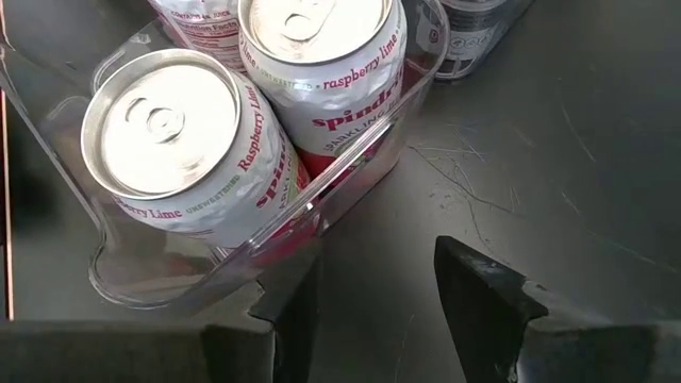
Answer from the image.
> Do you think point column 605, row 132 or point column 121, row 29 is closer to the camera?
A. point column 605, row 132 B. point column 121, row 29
A
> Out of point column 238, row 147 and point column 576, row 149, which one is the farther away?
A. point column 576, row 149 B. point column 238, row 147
A
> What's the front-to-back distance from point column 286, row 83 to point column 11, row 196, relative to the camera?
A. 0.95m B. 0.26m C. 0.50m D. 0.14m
D
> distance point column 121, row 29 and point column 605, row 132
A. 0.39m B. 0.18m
A
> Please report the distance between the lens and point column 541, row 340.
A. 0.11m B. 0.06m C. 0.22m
B
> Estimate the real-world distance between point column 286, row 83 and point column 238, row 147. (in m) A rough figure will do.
0.03m.
